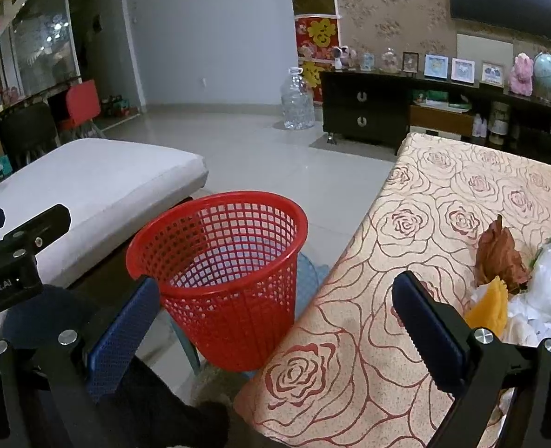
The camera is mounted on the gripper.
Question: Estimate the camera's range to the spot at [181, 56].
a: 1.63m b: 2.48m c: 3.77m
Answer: b

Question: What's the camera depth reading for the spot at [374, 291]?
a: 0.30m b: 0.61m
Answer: a

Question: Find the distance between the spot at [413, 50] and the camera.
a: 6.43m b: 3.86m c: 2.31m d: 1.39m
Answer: d

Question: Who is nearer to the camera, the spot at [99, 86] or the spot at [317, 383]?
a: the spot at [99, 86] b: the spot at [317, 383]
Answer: b

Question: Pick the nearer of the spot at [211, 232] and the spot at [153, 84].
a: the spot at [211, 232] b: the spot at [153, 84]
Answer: a

